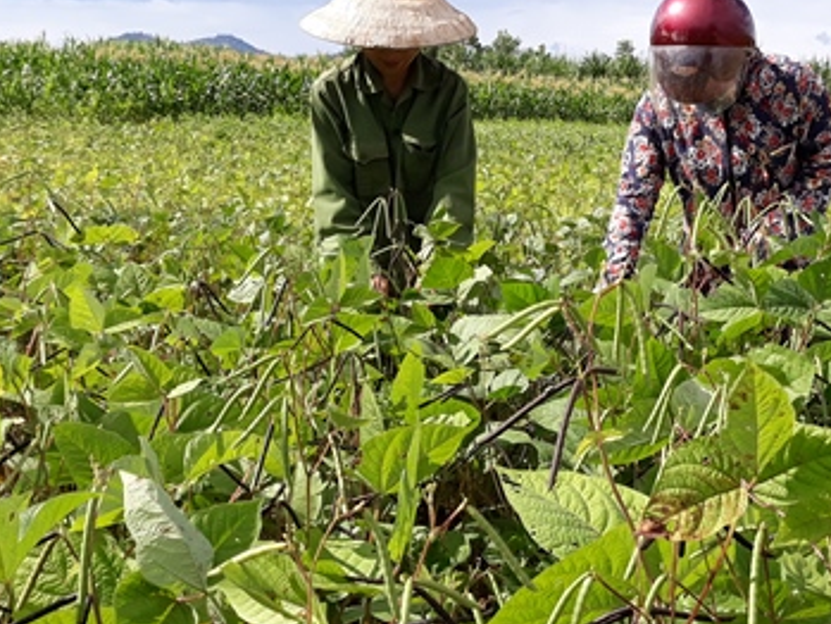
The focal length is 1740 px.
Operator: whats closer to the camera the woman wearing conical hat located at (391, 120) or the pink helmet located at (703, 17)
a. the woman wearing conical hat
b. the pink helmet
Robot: b. the pink helmet
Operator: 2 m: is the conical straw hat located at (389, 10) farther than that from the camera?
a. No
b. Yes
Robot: b. Yes
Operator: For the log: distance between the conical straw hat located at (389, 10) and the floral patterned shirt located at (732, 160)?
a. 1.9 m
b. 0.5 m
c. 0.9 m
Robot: c. 0.9 m
